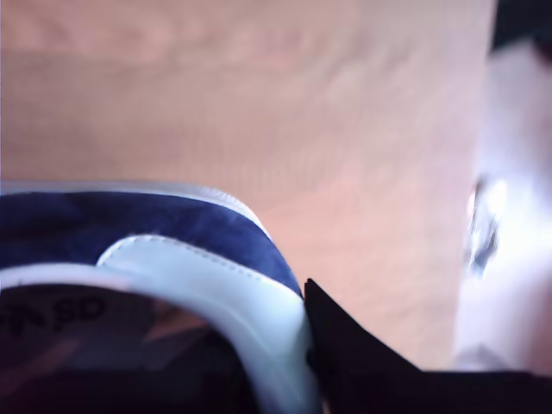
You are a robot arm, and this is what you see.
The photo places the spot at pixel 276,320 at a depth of 8.5 centimeters.
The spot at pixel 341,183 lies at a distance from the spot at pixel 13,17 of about 20.2 centimeters.
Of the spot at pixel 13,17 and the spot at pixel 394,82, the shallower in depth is the spot at pixel 13,17.
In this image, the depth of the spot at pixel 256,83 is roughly 23.0 centimeters.
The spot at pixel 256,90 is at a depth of 23.1 centimeters.
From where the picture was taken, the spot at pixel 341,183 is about 25.8 centimeters away.
